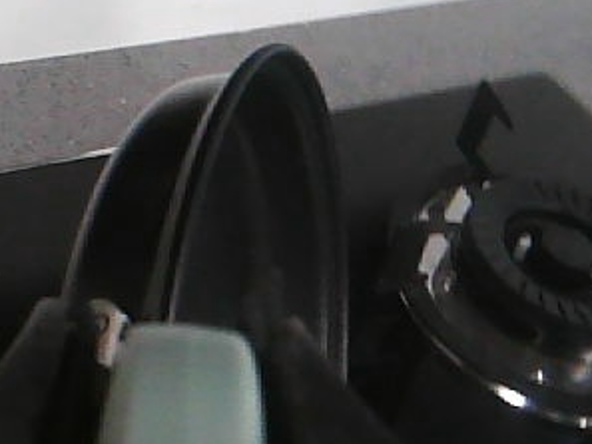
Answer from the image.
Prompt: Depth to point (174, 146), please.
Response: 15.3 cm

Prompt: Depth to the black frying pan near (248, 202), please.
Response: 23.7 cm

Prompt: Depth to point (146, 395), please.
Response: 8.8 cm

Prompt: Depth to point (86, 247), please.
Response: 14.2 cm

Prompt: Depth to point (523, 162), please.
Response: 66.8 cm

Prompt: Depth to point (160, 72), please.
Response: 65.1 cm

